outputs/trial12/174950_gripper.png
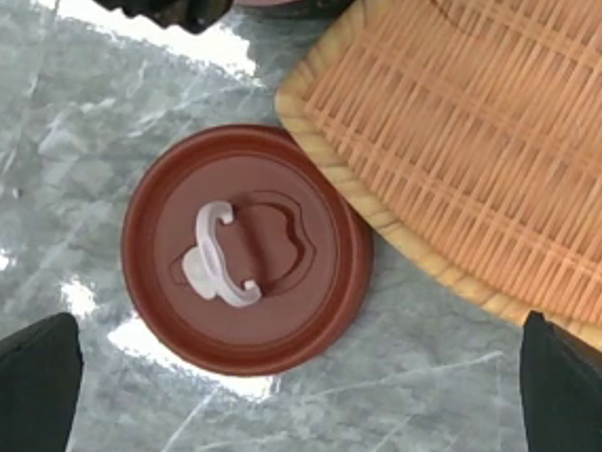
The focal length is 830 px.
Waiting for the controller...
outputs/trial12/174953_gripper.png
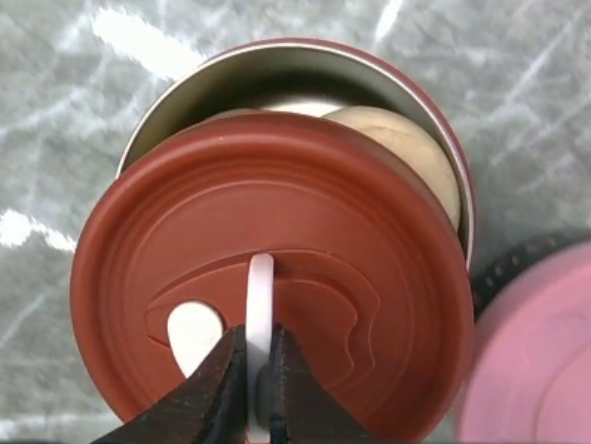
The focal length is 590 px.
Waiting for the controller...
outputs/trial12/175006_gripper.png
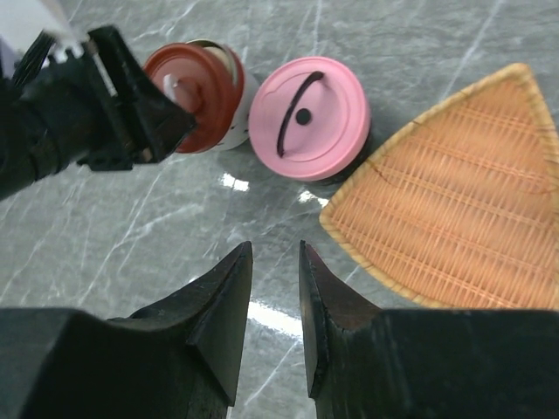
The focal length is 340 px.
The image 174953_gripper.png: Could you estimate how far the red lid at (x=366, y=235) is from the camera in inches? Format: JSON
{"value_in": 5.9}
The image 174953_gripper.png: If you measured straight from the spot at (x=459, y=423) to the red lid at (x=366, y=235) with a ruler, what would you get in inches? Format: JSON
{"value_in": 3.0}
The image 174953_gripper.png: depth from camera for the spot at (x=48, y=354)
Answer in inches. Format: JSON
{"value_in": 10.6}
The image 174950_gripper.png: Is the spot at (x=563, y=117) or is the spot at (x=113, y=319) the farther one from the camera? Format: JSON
{"value": "spot at (x=113, y=319)"}
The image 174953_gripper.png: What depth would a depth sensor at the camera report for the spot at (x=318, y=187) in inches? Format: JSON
{"value_in": 5.8}
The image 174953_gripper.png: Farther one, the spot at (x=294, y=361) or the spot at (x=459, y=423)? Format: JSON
{"value": "spot at (x=459, y=423)"}
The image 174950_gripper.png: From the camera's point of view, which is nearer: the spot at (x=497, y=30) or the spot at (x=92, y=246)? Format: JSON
{"value": "spot at (x=497, y=30)"}
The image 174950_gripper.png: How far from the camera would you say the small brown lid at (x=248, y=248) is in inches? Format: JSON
{"value_in": 14.7}
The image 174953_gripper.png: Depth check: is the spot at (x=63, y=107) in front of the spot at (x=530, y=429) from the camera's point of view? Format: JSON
{"value": false}
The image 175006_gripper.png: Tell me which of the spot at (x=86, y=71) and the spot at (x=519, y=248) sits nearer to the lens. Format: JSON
{"value": "spot at (x=86, y=71)"}
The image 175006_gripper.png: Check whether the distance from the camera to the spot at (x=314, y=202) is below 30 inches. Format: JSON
{"value": true}
